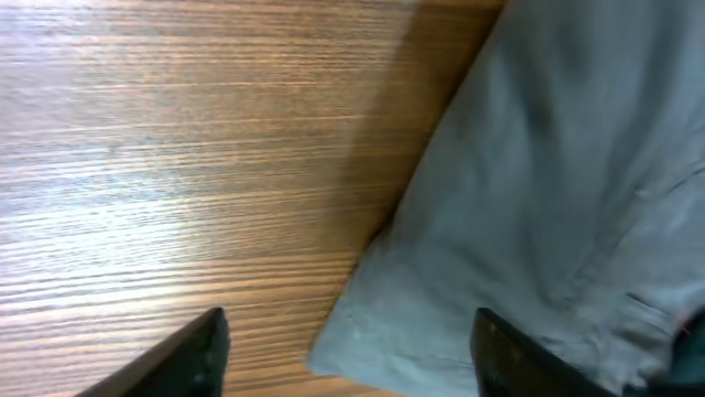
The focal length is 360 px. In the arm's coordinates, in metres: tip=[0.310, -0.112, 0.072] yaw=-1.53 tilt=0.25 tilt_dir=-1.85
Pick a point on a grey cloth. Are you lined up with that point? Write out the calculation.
Grey cloth: at (551, 199)
Spot straight below the gripper: (309, 180)
Offset right in the image ≈ 0.136 m
Offset up in the image ≈ -0.025 m
Image right, in the arm's axes = (cos(yaw), sin(yaw)) = (cos(-1.53), sin(-1.53)) = (0.041, -0.999)
Image up, in the arm's axes = (-sin(yaw), cos(yaw)) = (0.999, 0.041)
Move = offset right × image right + offset up × image up = 0.136 × (0.041, -0.999) + (-0.025) × (0.999, 0.041) = (-0.019, -0.137) m
New position = tip + move = (0.310, -0.112) + (-0.019, -0.137) = (0.291, -0.249) m
Length of the move = √((-0.019)² + (-0.137)²) = 0.138 m
Lined up (within 0.02 m)? 0.138 ≥ 0.02, so no
